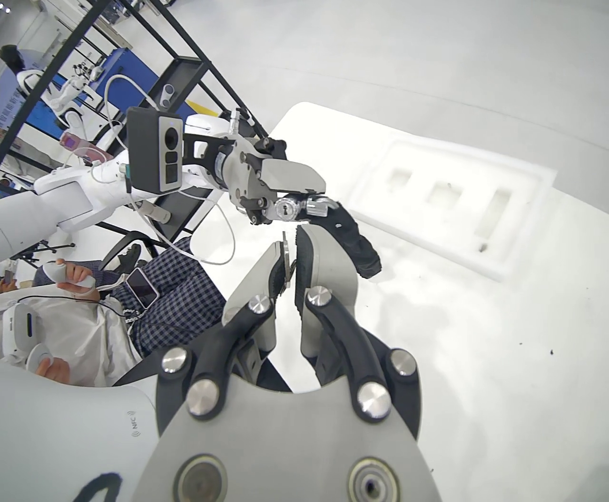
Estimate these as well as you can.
Question: how long is the white foam tray
Roughly is fine.
Answer: Roughly 31 cm.

Question: Range to the white foam tray? Roughly is fine.
Answer: Roughly 40 cm.

